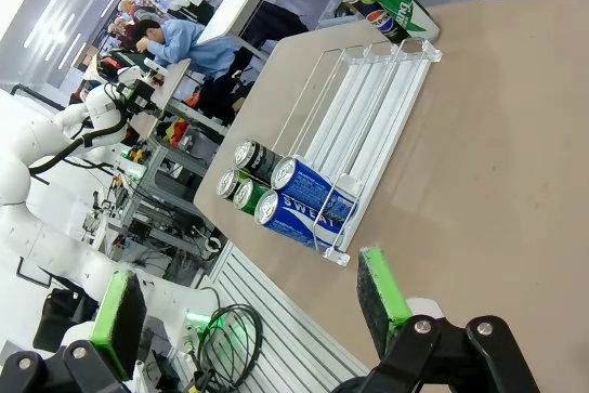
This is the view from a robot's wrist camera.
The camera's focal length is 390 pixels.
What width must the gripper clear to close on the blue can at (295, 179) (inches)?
Around 1.8 inches, I'd say.
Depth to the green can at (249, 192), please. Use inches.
I'd estimate 23.8 inches.
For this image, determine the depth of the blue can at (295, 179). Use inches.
That's 20.9 inches.
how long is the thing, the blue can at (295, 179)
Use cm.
around 13.0 centimetres
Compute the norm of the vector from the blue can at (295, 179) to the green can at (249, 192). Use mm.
approx 101 millimetres
